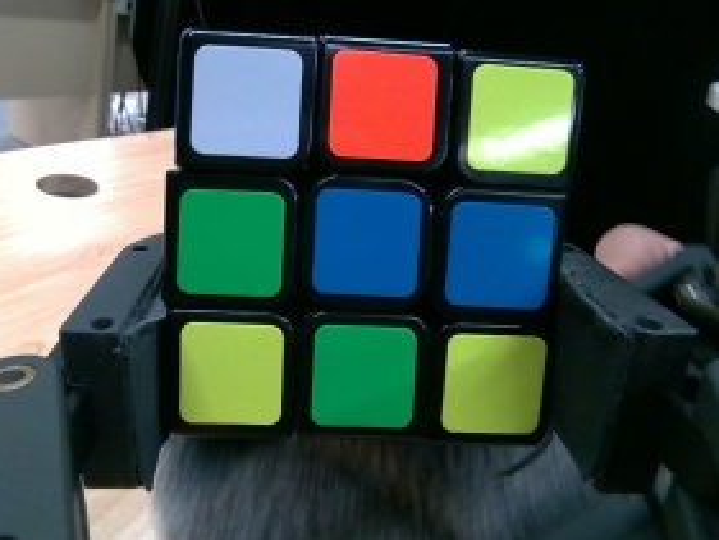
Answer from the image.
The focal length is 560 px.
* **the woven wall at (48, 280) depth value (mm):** Woven wall not found.
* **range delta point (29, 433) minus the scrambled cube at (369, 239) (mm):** -29
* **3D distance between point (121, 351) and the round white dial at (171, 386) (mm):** No round white dial in view.
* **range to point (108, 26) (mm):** 1631
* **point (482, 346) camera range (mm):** 90
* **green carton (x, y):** Not found.
